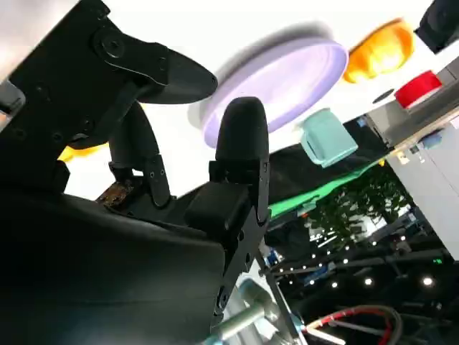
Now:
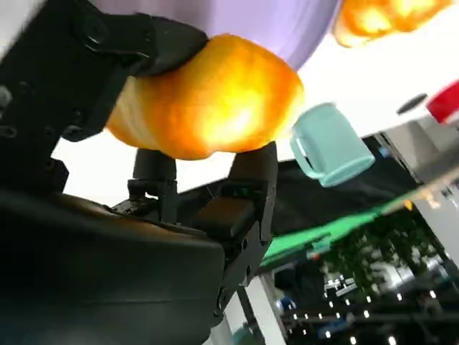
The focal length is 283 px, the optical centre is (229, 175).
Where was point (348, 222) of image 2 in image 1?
[332, 184]
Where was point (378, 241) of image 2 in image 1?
[355, 196]
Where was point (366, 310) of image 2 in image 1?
[345, 258]
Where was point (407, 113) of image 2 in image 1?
[380, 102]
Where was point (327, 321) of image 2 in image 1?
[311, 271]
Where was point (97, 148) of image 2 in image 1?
[181, 159]
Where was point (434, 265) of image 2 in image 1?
[404, 212]
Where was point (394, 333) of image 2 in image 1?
[369, 274]
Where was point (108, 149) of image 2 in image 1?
[187, 158]
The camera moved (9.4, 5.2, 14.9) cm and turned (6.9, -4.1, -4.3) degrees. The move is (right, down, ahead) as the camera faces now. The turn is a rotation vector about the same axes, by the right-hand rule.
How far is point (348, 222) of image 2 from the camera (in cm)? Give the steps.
Same point in image 1: (332, 184)
Lens distortion: small
With the camera's turn undone = (332, 184) rotated by (-6.9, 4.1, 4.3) degrees = (355, 228)
Disparity in x = 355 - 348 = 7 px, too small to triangulate
Estimated depth ≈ 98.3 cm
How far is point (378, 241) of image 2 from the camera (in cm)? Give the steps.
Same point in image 1: (355, 196)
Lens distortion: small
With the camera's turn undone = (355, 196) rotated by (-6.9, 4.1, 4.3) degrees = (379, 243)
Disparity in y = 243 - 241 = 2 px, too small to triangulate
Estimated depth ≈ 355.6 cm
